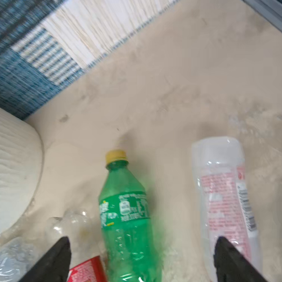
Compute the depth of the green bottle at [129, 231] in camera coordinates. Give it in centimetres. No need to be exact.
It's about 21 cm away.

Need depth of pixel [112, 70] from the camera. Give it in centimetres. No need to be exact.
37 cm.

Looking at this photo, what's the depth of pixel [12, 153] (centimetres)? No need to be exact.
That's 28 cm.

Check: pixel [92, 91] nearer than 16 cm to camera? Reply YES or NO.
NO

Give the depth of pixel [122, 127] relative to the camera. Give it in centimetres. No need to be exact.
Roughly 32 cm.

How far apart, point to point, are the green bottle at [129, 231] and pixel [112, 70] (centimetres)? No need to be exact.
About 28 cm, straight-line.

